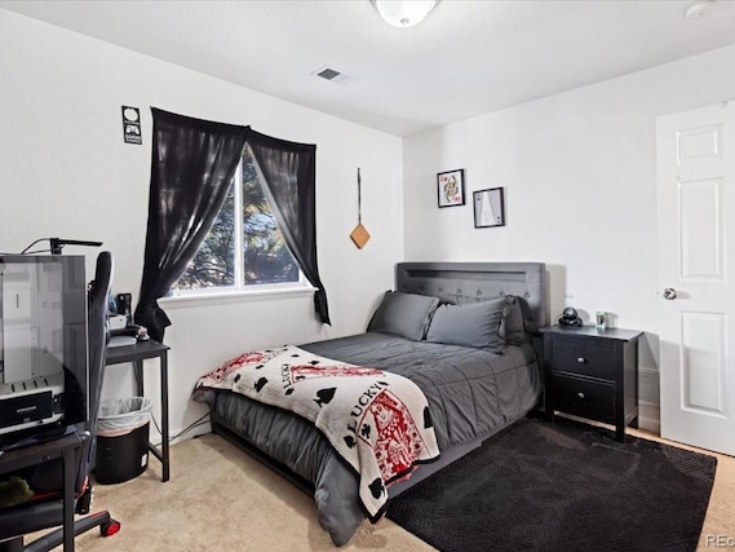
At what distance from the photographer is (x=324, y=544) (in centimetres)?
178

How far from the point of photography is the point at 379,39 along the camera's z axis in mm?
2444

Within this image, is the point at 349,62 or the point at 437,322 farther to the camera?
the point at 437,322

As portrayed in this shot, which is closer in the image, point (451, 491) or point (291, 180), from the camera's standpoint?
point (451, 491)

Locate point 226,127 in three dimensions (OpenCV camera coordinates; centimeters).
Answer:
(-98, -103, 301)

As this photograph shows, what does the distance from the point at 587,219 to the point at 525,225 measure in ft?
1.59

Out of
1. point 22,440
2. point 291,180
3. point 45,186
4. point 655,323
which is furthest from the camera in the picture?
point 291,180

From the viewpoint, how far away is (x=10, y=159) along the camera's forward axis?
224 cm

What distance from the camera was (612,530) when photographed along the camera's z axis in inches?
71.1

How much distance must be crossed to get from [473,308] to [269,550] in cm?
211

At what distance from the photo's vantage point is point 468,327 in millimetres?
3153

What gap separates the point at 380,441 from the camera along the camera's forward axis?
6.30 feet

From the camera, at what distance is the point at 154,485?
229 centimetres

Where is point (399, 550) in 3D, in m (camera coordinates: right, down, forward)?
(0.13, 1.11, 1.74)

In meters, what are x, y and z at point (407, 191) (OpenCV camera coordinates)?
(0.41, -0.86, 4.37)

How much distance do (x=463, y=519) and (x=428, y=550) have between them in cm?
26

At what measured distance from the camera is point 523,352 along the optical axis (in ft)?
10.2

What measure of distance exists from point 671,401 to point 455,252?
1.99m

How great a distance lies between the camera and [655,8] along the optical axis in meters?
2.16

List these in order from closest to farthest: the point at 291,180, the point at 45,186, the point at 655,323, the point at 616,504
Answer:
the point at 616,504 < the point at 45,186 < the point at 655,323 < the point at 291,180

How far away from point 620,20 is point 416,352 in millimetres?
2262

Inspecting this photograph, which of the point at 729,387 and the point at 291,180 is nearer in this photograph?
the point at 729,387

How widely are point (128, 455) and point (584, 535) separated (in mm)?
2251
